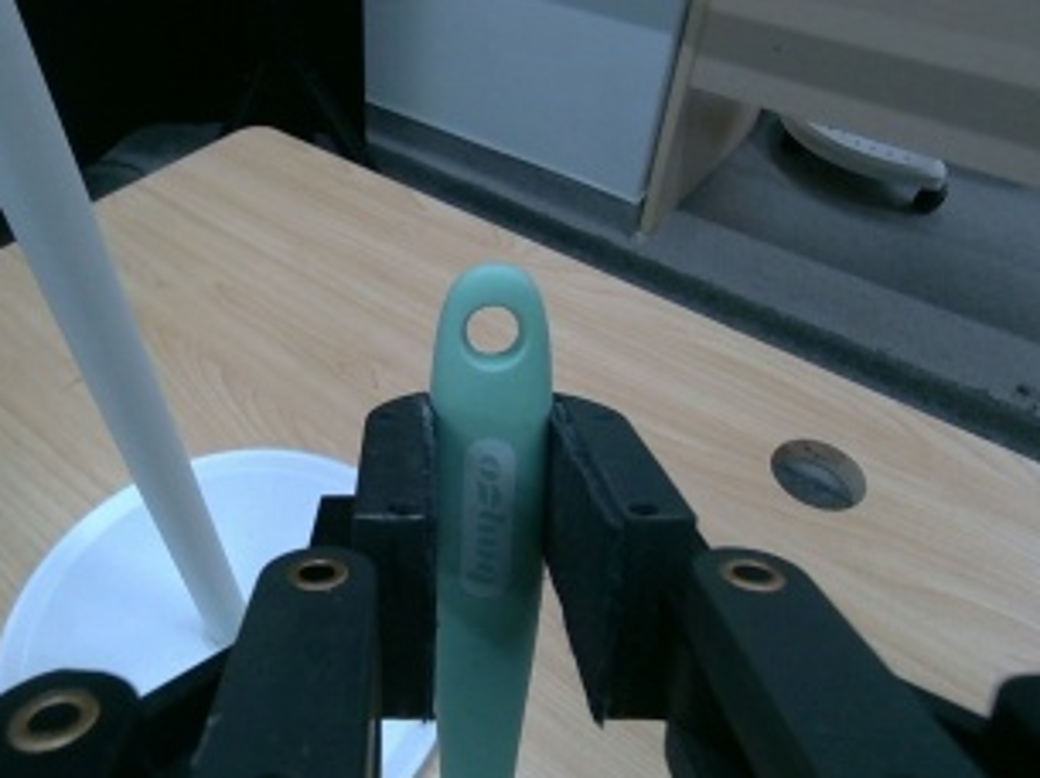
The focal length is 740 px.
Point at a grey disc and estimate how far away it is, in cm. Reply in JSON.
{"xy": [813, 472], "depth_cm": 42.0}
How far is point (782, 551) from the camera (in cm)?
37.1
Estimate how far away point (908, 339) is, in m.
1.37
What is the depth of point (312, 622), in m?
0.06
